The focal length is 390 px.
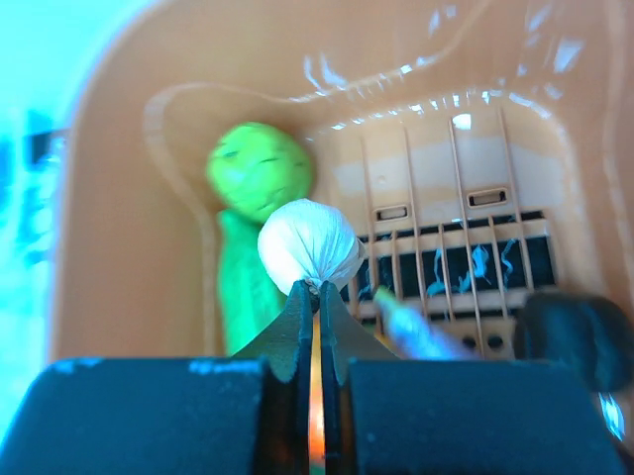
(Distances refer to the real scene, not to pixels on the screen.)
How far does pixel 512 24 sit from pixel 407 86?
2.81 inches

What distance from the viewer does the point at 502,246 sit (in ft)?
0.78

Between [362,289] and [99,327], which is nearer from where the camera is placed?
[99,327]

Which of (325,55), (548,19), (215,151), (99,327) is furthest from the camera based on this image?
(215,151)

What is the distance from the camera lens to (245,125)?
0.26 metres

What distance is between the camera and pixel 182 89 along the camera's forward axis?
23.0 centimetres

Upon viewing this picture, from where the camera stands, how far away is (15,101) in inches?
16.86

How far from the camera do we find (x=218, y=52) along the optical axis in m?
0.23

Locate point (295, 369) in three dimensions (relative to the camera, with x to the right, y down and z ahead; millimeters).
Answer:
(-5, 23, 69)

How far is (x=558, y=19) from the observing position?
17.8 centimetres

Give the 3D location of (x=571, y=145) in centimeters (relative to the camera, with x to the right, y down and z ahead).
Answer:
(14.9, -5.7, 22.8)

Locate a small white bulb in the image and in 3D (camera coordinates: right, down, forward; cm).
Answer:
(309, 243), at (-0.4, 0.1, 14.6)

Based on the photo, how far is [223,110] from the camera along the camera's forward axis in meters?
0.26

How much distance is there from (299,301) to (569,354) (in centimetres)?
14.1

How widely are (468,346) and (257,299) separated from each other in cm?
13.6

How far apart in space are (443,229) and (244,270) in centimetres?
13.5

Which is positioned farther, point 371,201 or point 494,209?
point 371,201

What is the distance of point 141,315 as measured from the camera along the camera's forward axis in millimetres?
225
